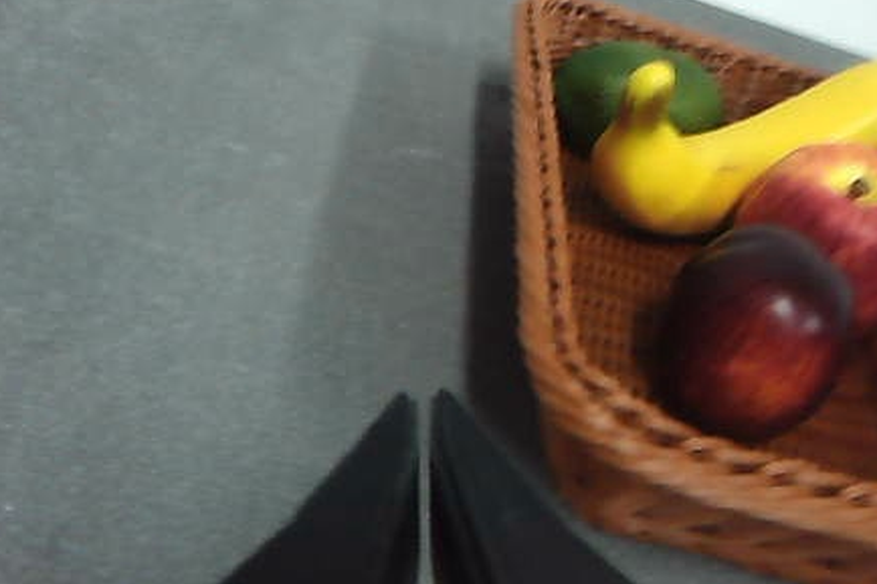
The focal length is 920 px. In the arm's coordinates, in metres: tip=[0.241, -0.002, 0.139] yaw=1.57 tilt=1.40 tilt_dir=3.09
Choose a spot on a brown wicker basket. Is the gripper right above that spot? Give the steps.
Brown wicker basket: pixel (542, 239)
Spot straight below the gripper: below the image
Offset right in the image ~ 0.049 m
Offset up in the image ~ 0.134 m
Image right, in the arm's axes = (cos(yaw), sin(yaw)) = (cos(1.57), sin(1.57)) = (0.001, 1.000)
Image up, in the arm's axes = (-sin(yaw), cos(yaw)) = (-1.000, 0.001)
Move = offset right * image right + offset up * image up = 0.049 * (0.001, 1.000) + 0.134 * (-1.000, 0.001) = (-0.134, 0.049) m
New position = tip + move = (0.241, -0.002) + (-0.134, 0.049) = (0.107, 0.047) m
Distance to move = sqrt((-0.134)**2 + 0.049**2) = 0.143 m
Lined up (within 0.02 m)? 0.143 >= 0.02, so no
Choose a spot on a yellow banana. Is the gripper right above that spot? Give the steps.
Yellow banana: pixel (732, 148)
Spot straight below the gripper: below the image
Offset right in the image ~ 0.144 m
Offset up in the image ~ 0.243 m
Image right, in the arm's axes = (cos(yaw), sin(yaw)) = (cos(1.57), sin(1.57)) = (0.001, 1.000)
Image up, in the arm's axes = (-sin(yaw), cos(yaw)) = (-1.000, 0.001)
Move = offset right * image right + offset up * image up = 0.144 * (0.001, 1.000) + 0.243 * (-1.000, 0.001) = (-0.243, 0.144) m
New position = tip + move = (0.241, -0.002) + (-0.243, 0.144) = (-0.002, 0.142) m
Distance to move = sqrt((-0.243)**2 + 0.144**2) = 0.282 m
Lined up (within 0.02 m)? 0.282 >= 0.02, so no
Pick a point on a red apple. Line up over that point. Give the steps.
Red apple: pixel (845, 217)
Spot straight below the gripper: below the image
Offset right in the image ~ 0.165 m
Offset up in the image ~ 0.186 m
Image right, in the arm's axes = (cos(yaw), sin(yaw)) = (cos(1.57), sin(1.57)) = (0.001, 1.000)
Image up, in the arm's axes = (-sin(yaw), cos(yaw)) = (-1.000, 0.001)
Move = offset right * image right + offset up * image up = 0.165 * (0.001, 1.000) + 0.186 * (-1.000, 0.001) = (-0.186, 0.165) m
New position = tip + move = (0.241, -0.002) + (-0.186, 0.165) = (0.055, 0.163) m
Distance to move = sqrt((-0.186)**2 + 0.165**2) = 0.249 m
Lined up already (within 0.02 m)? 0.249 >= 0.02, so no
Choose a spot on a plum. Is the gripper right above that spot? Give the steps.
Plum: pixel (758, 330)
Spot straight below the gripper: below the image
Offset right in the image ~ 0.118 m
Offset up in the image ~ 0.124 m
Image right, in the arm's axes = (cos(yaw), sin(yaw)) = (cos(1.57), sin(1.57)) = (0.001, 1.000)
Image up, in the arm's axes = (-sin(yaw), cos(yaw)) = (-1.000, 0.001)
Move = offset right * image right + offset up * image up = 0.118 * (0.001, 1.000) + 0.124 * (-1.000, 0.001) = (-0.124, 0.118) m
New position = tip + move = (0.241, -0.002) + (-0.124, 0.118) = (0.117, 0.116) m
Distance to move = sqrt((-0.124)**2 + 0.118**2) = 0.171 m
Lined up (within 0.02 m)? 0.171 >= 0.02, so no
